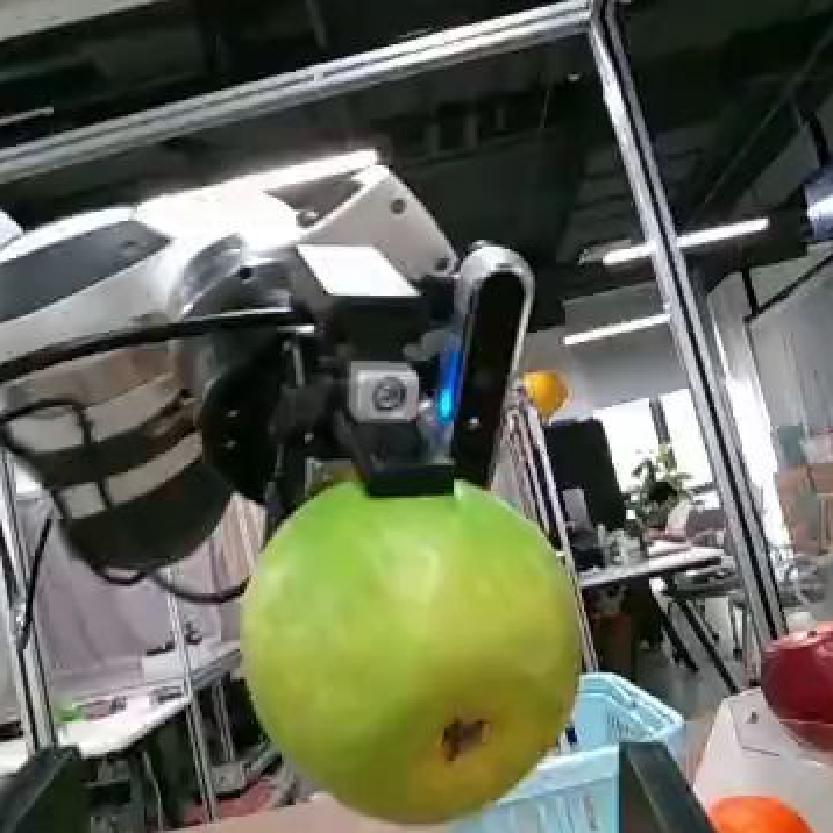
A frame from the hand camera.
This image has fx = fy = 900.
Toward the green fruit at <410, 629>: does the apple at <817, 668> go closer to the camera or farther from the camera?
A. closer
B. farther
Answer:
A.
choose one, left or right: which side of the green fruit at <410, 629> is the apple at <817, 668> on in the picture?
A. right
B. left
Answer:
A.
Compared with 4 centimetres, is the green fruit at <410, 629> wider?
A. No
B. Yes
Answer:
B.
